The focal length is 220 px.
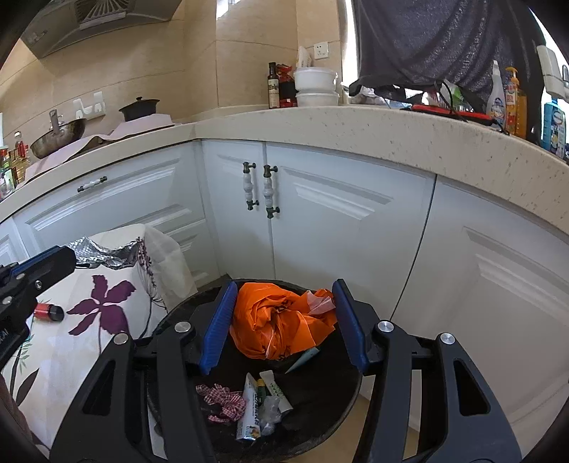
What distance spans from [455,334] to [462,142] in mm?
269

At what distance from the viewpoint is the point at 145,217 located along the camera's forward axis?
0.668 m

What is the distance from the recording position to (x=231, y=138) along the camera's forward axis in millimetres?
495

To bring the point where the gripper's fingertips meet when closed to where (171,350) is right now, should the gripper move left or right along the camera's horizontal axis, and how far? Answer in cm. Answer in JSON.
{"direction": "left", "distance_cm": 4.0}

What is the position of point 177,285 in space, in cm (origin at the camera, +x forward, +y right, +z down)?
(46.4, -25.6, 13.2)

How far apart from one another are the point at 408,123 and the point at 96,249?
0.514 meters

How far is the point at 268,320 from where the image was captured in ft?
0.315

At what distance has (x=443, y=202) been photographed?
0.688 feet

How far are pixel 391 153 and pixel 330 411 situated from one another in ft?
1.005

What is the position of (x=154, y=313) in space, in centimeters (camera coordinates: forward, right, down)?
(27.8, -20.1, 12.8)

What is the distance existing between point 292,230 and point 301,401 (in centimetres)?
33.4

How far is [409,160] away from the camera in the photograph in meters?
0.203

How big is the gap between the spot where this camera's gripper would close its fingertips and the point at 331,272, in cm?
30.6

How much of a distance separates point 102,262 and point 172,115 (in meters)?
1.081

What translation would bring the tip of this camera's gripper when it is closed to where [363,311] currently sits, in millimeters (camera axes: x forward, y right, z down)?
(-44, 32, -1)

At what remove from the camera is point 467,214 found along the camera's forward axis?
18.7 centimetres

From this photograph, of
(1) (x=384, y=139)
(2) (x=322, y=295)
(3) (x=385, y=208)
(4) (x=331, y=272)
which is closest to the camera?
(2) (x=322, y=295)

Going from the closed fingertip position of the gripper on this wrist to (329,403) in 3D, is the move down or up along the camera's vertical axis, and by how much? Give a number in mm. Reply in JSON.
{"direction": "down", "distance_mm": 178}

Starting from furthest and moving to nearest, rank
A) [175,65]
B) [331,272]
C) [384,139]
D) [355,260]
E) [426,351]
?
[175,65] → [331,272] → [355,260] → [384,139] → [426,351]

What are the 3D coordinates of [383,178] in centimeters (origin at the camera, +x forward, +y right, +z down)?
(26.5, 13.0, -6.8)

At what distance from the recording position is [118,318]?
17.7cm

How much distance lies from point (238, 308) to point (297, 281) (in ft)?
1.442

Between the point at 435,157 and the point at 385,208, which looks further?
the point at 385,208

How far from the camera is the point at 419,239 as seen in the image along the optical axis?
254mm

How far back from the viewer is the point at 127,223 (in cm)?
62.4

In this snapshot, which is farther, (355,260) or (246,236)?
(246,236)

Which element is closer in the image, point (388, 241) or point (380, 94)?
point (388, 241)
